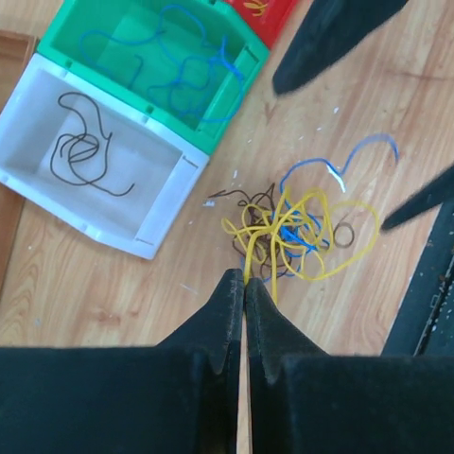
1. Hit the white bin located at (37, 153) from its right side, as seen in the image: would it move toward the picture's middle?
No
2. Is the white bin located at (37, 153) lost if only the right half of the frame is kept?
Yes
